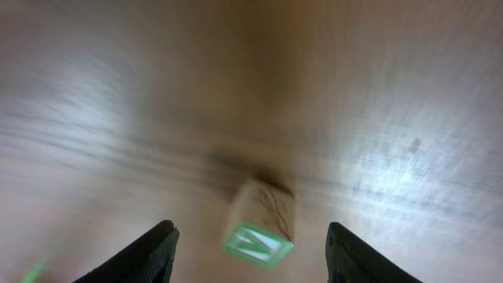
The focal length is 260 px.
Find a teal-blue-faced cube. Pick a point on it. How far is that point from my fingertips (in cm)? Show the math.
Where the fingertips would meet: at (248, 234), depth ~ 9.5 cm
Teal-blue-faced cube: at (259, 234), depth ~ 12.8 cm
Forward = object depth - fingertip depth = 12.8 - 9.5 = 3.3 cm
Right of the fingertips ~ 0.5 cm
Down from the fingertips ~ 1.2 cm
Total distance = sqrt(forward**2 + right**2 + down**2) = sqrt(3.3**2 + 0.5**2 + 1.2**2) = 3.5 cm
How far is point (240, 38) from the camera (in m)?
0.10
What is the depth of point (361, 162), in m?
0.13
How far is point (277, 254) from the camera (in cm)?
13.4
